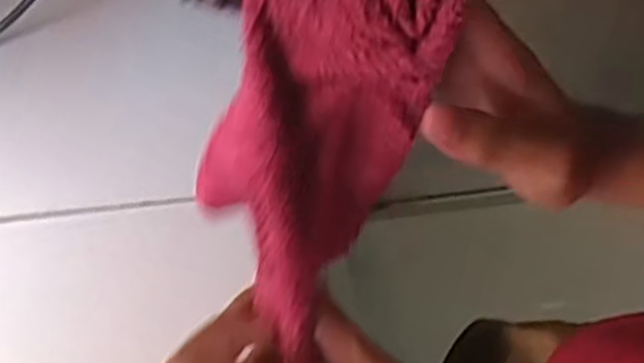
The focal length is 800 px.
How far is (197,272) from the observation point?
590mm

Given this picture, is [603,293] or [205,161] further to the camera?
[603,293]

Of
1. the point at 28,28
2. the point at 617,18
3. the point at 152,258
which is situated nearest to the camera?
the point at 152,258

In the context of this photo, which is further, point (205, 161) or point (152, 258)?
point (152, 258)

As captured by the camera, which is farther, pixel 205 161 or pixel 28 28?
pixel 28 28

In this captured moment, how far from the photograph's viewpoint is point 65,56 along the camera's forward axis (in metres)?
0.666

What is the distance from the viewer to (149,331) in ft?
1.896

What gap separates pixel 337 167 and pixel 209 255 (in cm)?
29.9

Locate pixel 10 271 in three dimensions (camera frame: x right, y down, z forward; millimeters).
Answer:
(-221, 64, 574)

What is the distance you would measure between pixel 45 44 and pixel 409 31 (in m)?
0.466

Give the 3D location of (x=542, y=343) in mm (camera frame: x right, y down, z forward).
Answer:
(165, 121, 609)

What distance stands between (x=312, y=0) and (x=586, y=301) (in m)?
1.039

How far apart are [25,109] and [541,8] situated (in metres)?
1.497

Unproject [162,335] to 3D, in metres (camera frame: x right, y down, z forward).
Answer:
(-0.113, 0.109, 0.577)

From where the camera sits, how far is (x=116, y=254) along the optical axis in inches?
23.17

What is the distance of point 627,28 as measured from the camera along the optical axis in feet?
6.289

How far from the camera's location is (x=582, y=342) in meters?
0.561

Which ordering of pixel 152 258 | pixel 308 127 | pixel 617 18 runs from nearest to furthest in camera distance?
1. pixel 308 127
2. pixel 152 258
3. pixel 617 18

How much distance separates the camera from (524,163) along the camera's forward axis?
0.307m

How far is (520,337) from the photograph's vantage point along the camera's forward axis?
0.646 meters

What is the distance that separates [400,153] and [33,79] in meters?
0.445

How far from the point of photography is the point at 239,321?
314 mm

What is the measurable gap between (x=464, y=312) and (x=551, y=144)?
3.257ft
